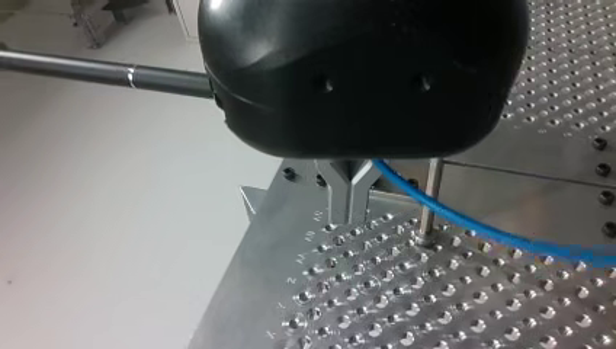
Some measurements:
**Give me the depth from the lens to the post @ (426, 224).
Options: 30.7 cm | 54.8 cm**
30.7 cm

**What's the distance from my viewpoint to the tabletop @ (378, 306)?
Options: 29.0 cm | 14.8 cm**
29.0 cm

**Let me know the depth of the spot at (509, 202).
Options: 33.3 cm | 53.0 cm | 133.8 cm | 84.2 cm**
33.3 cm

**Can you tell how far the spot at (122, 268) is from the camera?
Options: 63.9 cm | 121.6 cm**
121.6 cm

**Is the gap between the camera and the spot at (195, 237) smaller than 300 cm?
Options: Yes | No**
Yes

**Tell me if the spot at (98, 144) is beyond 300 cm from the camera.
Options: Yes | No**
No

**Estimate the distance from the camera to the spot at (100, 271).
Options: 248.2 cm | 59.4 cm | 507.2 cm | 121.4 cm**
121.4 cm

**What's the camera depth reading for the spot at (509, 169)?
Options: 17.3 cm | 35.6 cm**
35.6 cm

